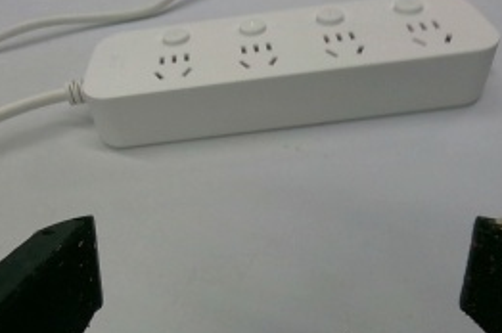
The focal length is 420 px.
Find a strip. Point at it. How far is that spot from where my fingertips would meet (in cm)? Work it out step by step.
Where the fingertips would meet: at (271, 228), depth ≈ 11.2 cm
Strip: at (294, 66), depth ≈ 19.8 cm
Forward = object depth - fingertip depth = 19.8 - 11.2 = 8.6 cm
Right of the fingertips ≈ 1.7 cm
Down from the fingertips ≈ -7.2 cm
Total distance = √(forward² + right² + down²) = √(8.6² + 1.7² + (-7.2)²) = 11.3 cm
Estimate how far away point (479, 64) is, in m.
0.197
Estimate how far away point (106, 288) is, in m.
0.161
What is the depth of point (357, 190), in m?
0.182
